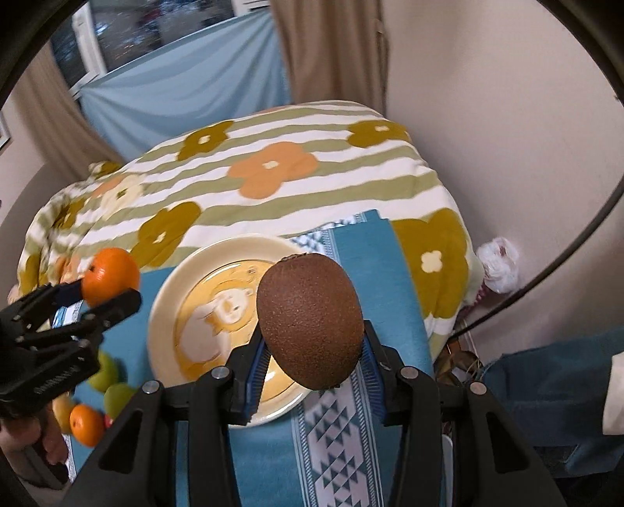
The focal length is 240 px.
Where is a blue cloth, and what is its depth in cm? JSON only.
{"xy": [224, 71], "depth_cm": 93.4}
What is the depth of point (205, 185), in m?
0.692
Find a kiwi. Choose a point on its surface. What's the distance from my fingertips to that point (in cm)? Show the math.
Where the fingertips would meet: pixel (314, 333), depth ≈ 12.9 cm
Kiwi: pixel (311, 321), depth ≈ 9.4 cm
Ahead = object depth - fingertip depth = 9.4 - 12.9 = -3.5 cm
Right of the fingertips ≈ -0.2 cm
Down from the fingertips ≈ -1.5 cm
Straight-line distance = √(ahead² + right² + down²) = √((-3.5)² + (-0.2)² + (-1.5)²) = 3.8 cm
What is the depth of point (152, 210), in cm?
69.0
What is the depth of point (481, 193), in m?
0.606
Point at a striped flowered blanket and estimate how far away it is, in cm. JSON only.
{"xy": [282, 171], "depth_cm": 68.3}
